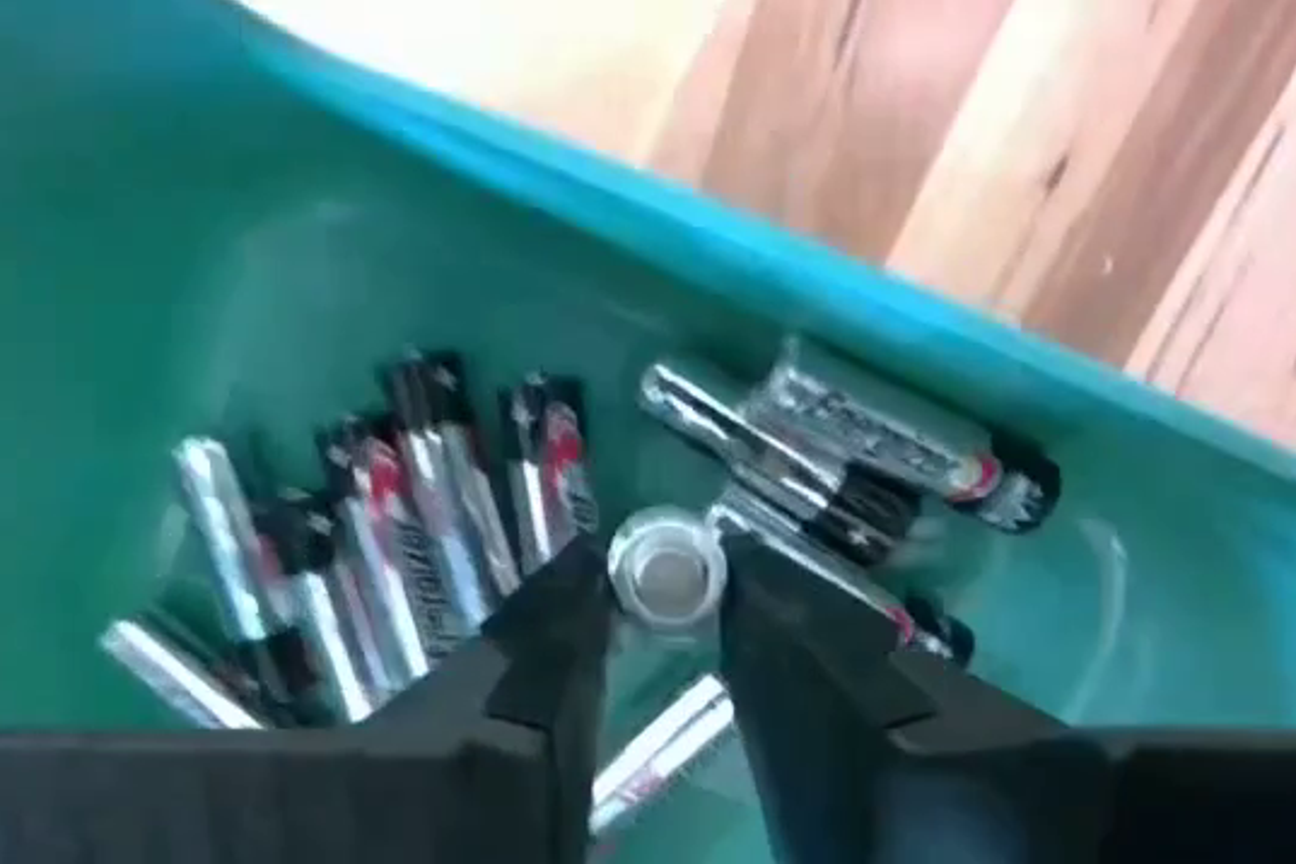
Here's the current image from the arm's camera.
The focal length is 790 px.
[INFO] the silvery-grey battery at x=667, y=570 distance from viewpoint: 9.5 centimetres.
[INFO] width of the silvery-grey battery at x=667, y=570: 1.4 centimetres.
